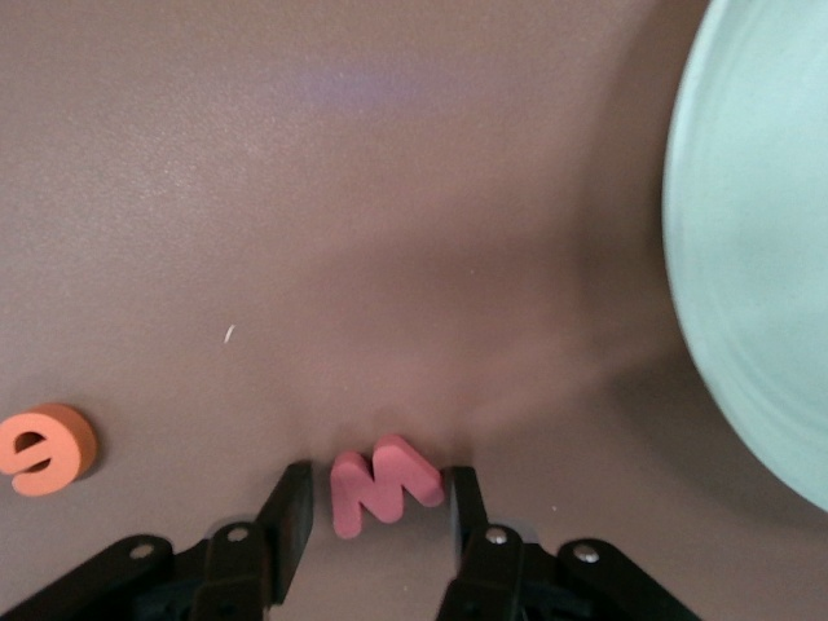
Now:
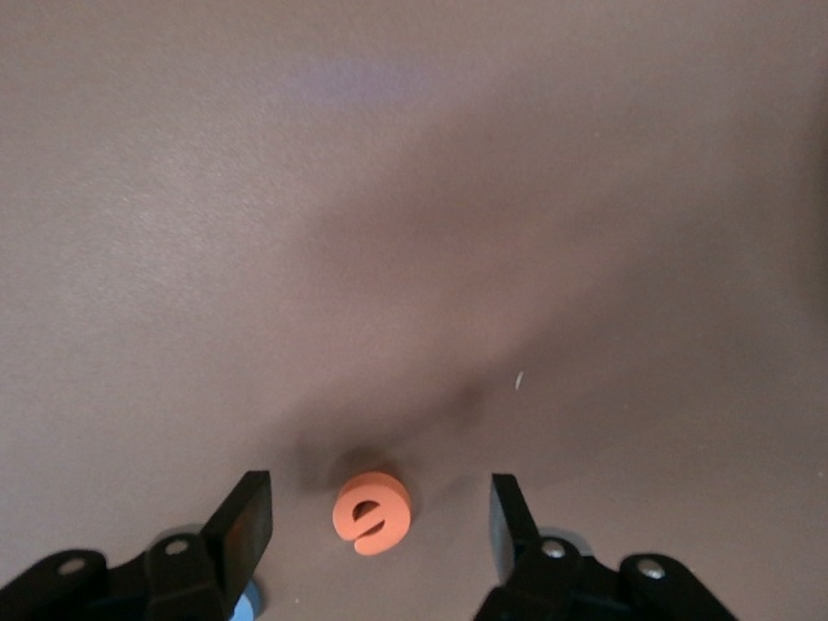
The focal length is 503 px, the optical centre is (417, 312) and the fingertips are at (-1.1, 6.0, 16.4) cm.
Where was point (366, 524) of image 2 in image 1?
[30, 459]
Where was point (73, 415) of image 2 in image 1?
out of view
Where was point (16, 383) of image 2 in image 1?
out of view
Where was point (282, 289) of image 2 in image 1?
out of view
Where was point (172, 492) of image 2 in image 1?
out of view
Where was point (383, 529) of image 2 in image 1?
[48, 469]
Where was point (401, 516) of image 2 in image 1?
[70, 458]
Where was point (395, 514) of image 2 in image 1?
[63, 454]
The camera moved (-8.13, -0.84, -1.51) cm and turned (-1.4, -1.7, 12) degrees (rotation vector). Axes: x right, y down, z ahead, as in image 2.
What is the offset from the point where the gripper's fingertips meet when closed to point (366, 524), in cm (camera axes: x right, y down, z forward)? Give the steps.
In image 1: (30, 459)
Lens distortion: small
With the camera's turn undone = (30, 459) rotated by (1.4, 1.7, -12) degrees = (93, 516)
Disparity in x = 93 − 366 = -273 px
Pixels from centre = 93 − 417 = -324 px
Depth = (focal length × move right − pixels from centre × move ahead) ÷ disparity = (503 × (-8.13) − (-324) × (-1.51)) ÷ (-273) = (-4089.39 − 489.24) ÷ (-273) = -4578.63 ÷ (-273) = 16.8 cm
Right of the camera = (x − centre x) × depth ÷ focal length = (366 − 417) × 16.8 ÷ 503 = -1.7 cm
Down from the camera = (y − centre y) × depth ÷ focal length = (524 − 312) × 16.8 ÷ 503 = 7.1 cm
From the fingertips = (right, down, depth) − fingertips = (-1.7, 7.1, 16.8) − (-1.1, 6.0, 16.4) = (-0.6, 1.1, 0.4) cm
Between the fingers? maybe
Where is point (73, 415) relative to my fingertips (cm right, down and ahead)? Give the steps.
In image 1: out of view, so can't triangulate
Depth by eye ≈ 16.3 cm
Right of the camera ≈ -11.3 cm
Down from the camera ≈ 3.4 cm
From the fingertips = (right, down, depth) − fingertips = (-11.3, 3.4, 16.3) − (-1.1, 6.0, 16.4) = (-10.2, -2.6, -0.1) cm
Between the fingers? no
